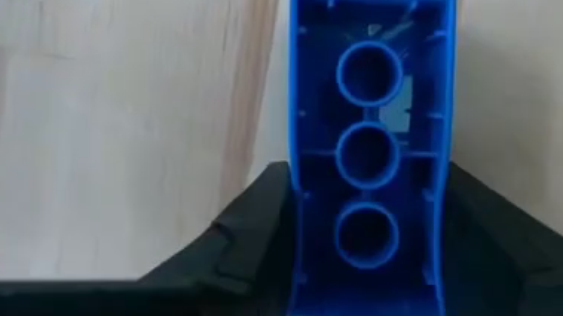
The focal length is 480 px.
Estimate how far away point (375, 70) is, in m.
0.096
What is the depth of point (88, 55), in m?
0.117
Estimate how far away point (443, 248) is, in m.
0.088
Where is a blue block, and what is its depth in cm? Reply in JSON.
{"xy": [372, 34], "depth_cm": 9.9}
